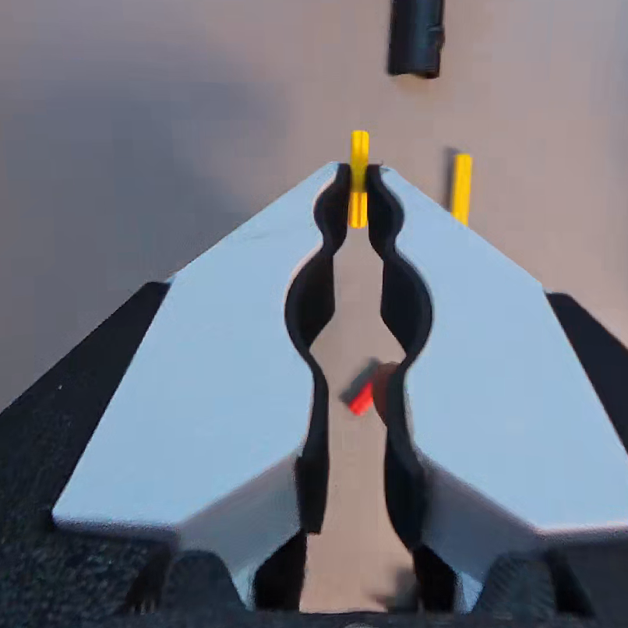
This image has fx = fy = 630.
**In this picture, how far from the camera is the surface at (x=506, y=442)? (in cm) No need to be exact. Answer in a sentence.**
The depth of the surface at (x=506, y=442) is 7cm.

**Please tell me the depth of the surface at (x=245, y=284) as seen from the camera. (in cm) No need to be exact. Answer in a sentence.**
The distance from the camera to the surface at (x=245, y=284) is 10cm.

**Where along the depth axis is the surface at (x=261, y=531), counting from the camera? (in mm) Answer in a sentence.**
In this image, the depth of the surface at (x=261, y=531) is roughly 75mm.

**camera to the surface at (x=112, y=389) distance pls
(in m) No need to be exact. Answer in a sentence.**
The estimated depth of the surface at (x=112, y=389) from the camera is 0.08m.

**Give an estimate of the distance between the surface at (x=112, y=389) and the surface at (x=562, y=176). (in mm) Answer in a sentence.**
Going straight from the surface at (x=112, y=389) to the surface at (x=562, y=176) covers 146mm.

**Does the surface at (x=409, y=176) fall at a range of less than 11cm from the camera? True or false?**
False.

